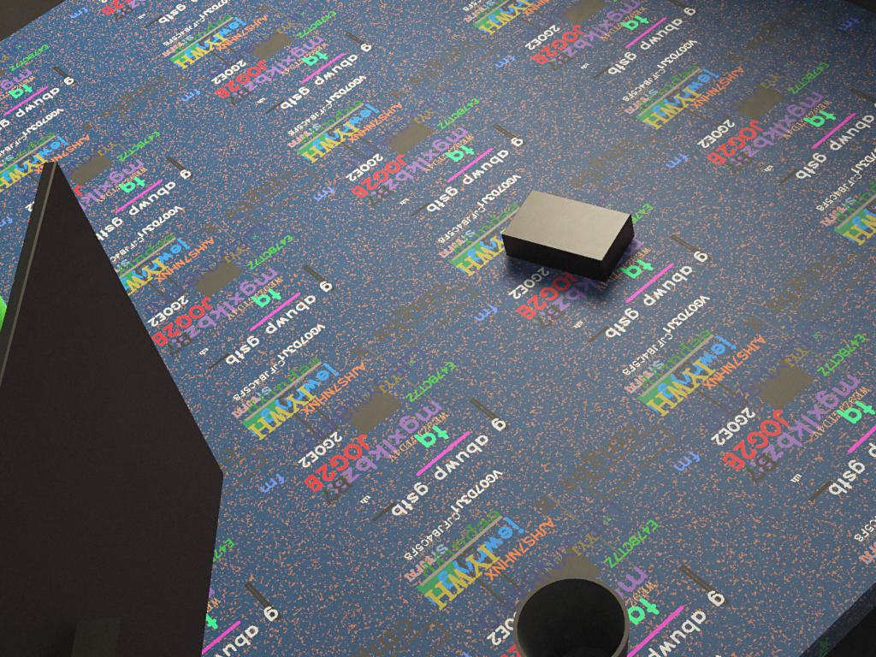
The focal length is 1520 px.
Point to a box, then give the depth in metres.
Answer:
(568, 235), 1.288 metres

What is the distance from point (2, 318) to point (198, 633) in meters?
0.441

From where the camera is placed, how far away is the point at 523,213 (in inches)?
51.83

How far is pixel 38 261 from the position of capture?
836 mm

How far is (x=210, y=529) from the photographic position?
42.04 inches

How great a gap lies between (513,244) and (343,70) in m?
0.341

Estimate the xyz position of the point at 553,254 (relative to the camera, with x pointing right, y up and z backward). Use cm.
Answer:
(9.8, 6.3, -128.9)

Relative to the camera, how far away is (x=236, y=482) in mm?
1224

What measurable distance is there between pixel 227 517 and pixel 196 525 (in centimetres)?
16.4

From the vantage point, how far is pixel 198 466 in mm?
1061

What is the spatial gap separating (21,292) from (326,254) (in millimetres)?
576

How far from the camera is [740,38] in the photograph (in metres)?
1.449

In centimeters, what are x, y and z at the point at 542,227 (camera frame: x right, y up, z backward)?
(9.0, 8.6, -130.0)

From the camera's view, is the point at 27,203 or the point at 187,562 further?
the point at 27,203

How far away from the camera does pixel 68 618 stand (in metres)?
0.817

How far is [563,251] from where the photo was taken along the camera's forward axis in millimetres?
1279

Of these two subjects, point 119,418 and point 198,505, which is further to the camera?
point 198,505

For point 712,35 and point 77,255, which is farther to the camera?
point 712,35
